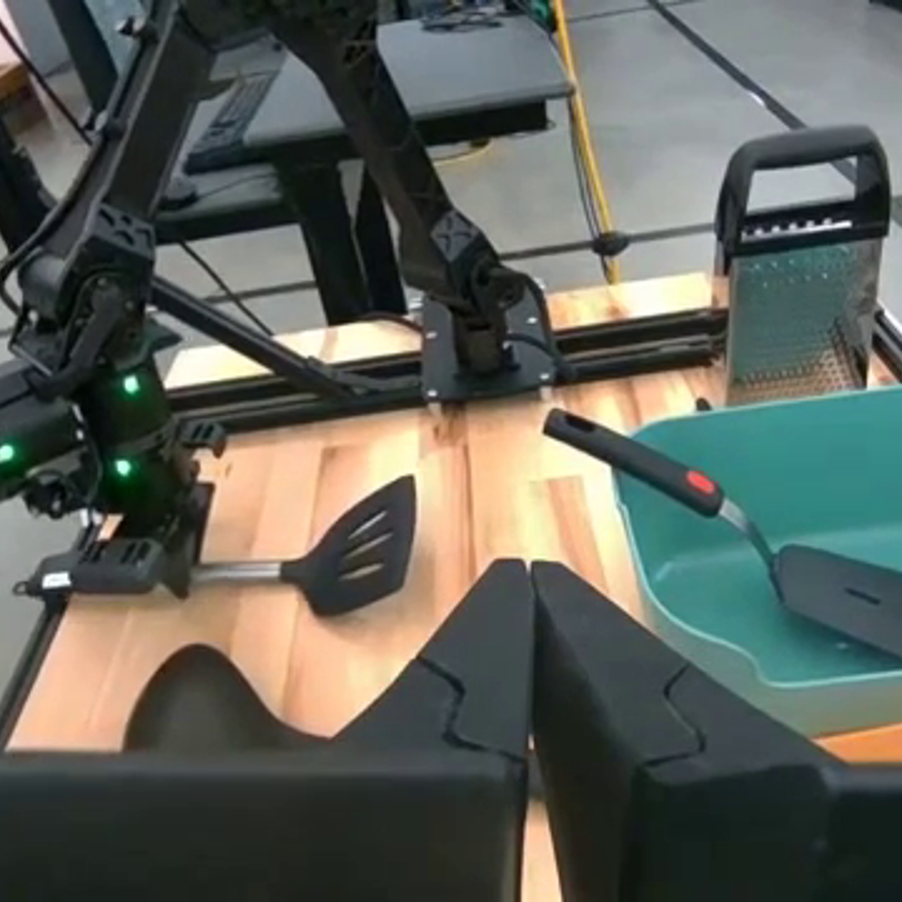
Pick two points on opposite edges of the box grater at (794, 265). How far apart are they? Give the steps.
Physical size ~ 11.8 cm
Opposite edges: (715, 265), (878, 265)
Size in the image = 878 - 715 = 163 px
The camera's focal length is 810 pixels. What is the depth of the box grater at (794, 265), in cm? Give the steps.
Distance from the camera = focal length * physical size / size in the image = 810 * 11.8 / 163 = 58.6 cm
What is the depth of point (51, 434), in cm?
50.8
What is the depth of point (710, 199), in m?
3.135
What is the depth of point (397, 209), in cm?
67.3
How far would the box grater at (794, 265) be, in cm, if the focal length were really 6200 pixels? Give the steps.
Distance from the camera = focal length * physical size / size in the image = 6200 * 11.8 / 163 = 448.8 cm
